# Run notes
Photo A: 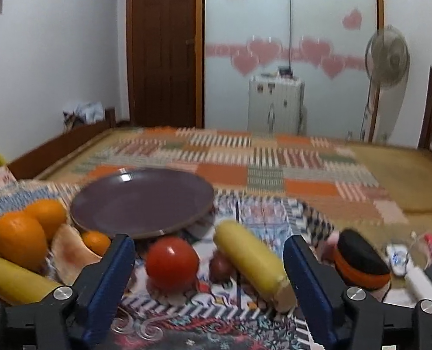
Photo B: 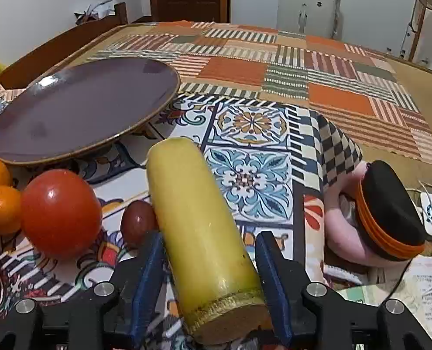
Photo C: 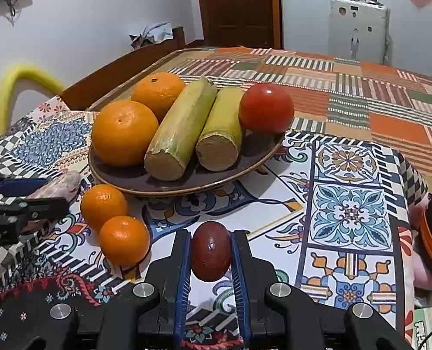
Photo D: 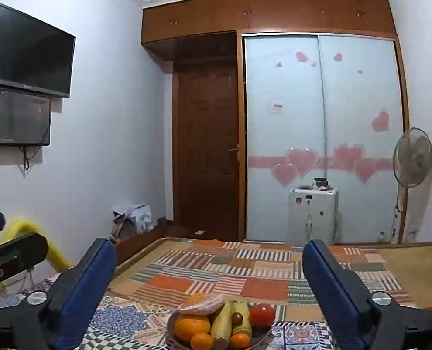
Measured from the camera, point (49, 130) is 1356 mm away.
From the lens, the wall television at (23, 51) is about 1065 mm away.
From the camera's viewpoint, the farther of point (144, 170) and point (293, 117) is point (144, 170).
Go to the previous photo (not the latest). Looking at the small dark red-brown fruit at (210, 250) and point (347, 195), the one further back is point (347, 195).
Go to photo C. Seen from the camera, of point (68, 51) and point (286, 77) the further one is point (68, 51).
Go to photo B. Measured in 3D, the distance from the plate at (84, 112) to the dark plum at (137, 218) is 148 mm.
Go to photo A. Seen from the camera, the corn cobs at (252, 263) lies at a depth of 224 mm.
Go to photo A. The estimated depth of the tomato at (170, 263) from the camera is 212 mm.
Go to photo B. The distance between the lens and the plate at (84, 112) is 229 mm.
